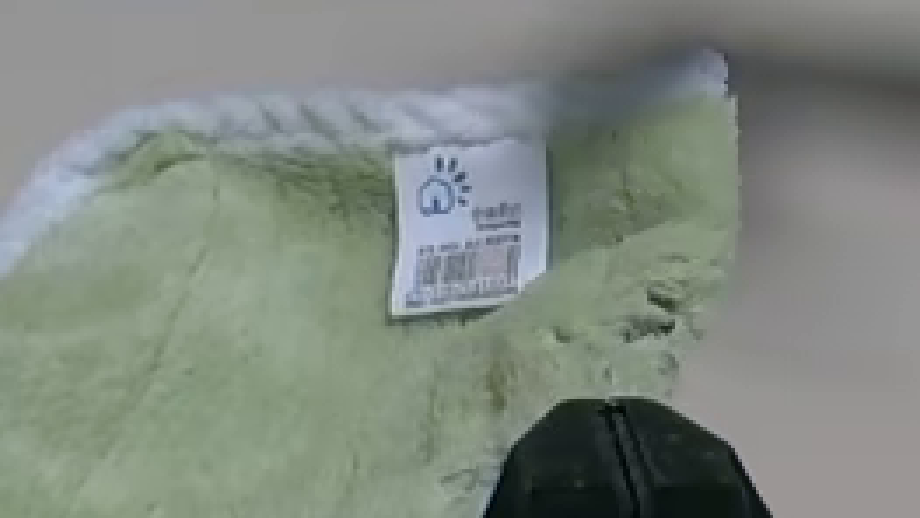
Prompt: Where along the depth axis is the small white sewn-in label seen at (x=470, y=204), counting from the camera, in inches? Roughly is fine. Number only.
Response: 9

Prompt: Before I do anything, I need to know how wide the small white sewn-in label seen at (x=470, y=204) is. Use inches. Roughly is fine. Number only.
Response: 1

